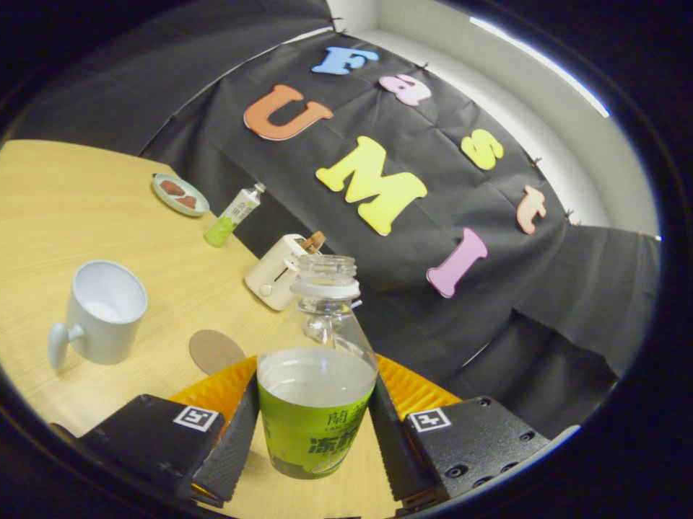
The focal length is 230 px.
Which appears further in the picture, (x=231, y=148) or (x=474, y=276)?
(x=474, y=276)

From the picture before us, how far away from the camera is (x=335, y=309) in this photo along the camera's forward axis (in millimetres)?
105

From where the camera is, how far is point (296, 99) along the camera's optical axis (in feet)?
2.278

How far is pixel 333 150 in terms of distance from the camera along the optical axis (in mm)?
754

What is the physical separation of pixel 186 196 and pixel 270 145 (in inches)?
14.53

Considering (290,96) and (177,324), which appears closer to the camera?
(177,324)

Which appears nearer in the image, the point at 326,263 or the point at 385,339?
the point at 326,263

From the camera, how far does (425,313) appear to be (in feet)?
2.725

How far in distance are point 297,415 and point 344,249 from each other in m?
0.724

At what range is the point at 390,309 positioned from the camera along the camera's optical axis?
828 mm

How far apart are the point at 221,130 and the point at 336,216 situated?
61.4 cm

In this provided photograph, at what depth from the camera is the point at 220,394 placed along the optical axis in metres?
0.079

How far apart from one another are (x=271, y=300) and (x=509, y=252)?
94.7 centimetres

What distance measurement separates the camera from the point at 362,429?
1.156 feet

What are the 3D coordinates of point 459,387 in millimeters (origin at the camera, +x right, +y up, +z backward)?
(481, -582, -716)

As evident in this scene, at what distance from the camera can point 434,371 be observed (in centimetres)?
82.3

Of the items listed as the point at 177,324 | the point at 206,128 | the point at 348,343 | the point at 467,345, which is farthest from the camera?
the point at 467,345

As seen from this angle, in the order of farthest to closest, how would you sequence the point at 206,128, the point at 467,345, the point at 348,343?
1. the point at 467,345
2. the point at 206,128
3. the point at 348,343

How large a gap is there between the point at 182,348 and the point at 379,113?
3.334ft

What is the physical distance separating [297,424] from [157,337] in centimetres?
25.2

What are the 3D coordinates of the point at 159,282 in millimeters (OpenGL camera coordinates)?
(-309, -42, -292)

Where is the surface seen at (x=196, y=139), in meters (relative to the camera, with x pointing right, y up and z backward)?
(-0.569, 0.559, -0.652)

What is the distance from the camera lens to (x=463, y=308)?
82.6 cm
